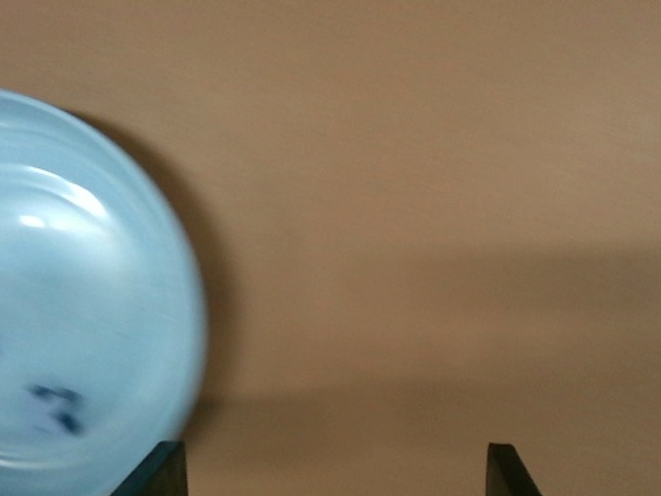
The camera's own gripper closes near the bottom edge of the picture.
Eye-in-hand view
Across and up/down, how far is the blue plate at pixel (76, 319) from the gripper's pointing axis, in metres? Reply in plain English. The gripper should go 0.133 m left and 0.035 m up.
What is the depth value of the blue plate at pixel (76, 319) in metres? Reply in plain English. About 0.248 m.
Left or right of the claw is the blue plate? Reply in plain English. Pretty sure it's left.
